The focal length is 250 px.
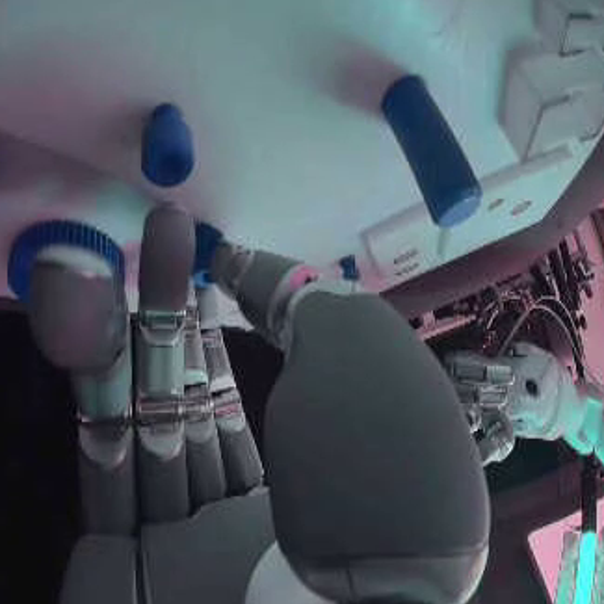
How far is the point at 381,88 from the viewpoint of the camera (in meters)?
0.07

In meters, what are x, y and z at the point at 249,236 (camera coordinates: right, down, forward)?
(-0.028, -0.029, 0.133)

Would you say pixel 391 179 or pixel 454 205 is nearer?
pixel 454 205

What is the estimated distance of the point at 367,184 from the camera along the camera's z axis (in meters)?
0.12

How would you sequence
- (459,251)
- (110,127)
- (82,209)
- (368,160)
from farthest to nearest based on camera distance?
(459,251), (368,160), (82,209), (110,127)

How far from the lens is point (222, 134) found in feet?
0.22

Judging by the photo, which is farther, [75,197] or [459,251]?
[459,251]

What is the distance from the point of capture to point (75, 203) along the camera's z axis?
0.213 ft

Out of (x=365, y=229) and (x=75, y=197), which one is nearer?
(x=75, y=197)

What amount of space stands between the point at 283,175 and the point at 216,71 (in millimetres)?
47

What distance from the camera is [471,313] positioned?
1.35 metres

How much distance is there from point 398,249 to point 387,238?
0.085 ft

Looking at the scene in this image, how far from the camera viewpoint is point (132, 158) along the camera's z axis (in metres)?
0.06

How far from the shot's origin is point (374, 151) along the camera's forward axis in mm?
95

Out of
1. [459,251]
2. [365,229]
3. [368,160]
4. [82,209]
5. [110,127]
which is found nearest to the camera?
[110,127]

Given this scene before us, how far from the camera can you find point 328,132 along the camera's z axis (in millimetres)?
81

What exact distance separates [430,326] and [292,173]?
1596mm

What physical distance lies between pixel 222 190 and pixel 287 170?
0.03 meters

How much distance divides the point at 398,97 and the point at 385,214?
0.303ft

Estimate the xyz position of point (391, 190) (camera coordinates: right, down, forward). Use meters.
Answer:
(0.048, -0.049, 0.129)

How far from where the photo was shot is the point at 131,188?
0.07 metres

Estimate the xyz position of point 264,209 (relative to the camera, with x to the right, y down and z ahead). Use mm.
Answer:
(-16, -34, 112)

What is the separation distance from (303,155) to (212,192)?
0.04 m
